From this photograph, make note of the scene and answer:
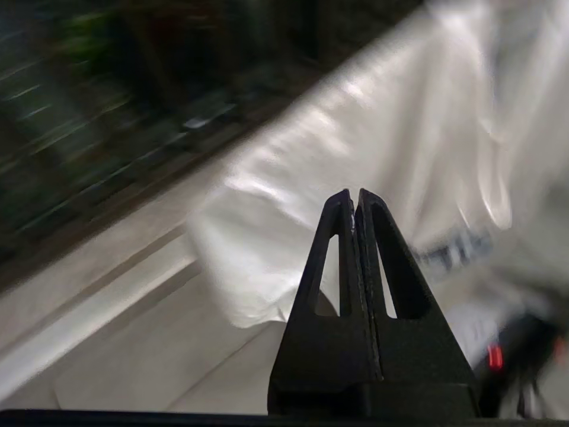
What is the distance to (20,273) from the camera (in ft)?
2.705

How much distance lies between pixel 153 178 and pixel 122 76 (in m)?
0.226

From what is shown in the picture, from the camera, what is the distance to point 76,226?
0.837m

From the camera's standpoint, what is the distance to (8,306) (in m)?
0.825

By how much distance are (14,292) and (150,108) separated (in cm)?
47.0

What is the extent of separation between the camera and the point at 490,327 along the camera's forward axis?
0.691 metres

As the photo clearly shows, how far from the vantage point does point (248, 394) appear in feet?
2.920

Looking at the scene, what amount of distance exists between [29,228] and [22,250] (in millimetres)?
50

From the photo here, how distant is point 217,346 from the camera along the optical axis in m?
0.959

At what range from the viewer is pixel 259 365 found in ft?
3.022

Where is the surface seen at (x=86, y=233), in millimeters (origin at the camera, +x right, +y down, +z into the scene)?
(-414, 42, 846)

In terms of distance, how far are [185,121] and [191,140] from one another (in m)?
0.044

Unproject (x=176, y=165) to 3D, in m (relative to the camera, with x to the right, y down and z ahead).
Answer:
(-0.235, -0.106, 0.872)

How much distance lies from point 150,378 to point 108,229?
379mm

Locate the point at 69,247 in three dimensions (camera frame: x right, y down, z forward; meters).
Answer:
(-0.447, 0.072, 0.843)

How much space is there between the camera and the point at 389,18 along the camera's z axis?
1000 millimetres

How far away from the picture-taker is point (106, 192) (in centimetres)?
84.6

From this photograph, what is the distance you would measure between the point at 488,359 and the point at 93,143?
845mm
